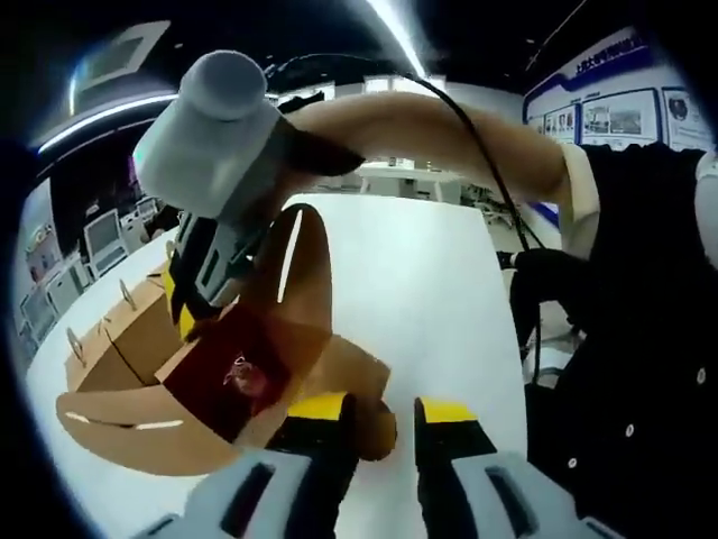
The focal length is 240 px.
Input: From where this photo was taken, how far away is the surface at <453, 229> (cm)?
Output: The camera is 56.0 cm from the surface at <453, 229>.
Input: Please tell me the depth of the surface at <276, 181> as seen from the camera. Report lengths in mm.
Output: Somewhere near 106 mm.
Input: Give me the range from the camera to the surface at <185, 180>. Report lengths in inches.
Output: Roughly 2.7 in.
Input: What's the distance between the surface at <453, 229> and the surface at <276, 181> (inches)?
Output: About 20.6 in apart.
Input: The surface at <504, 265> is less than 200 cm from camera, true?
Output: yes
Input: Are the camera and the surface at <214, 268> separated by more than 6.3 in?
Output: no
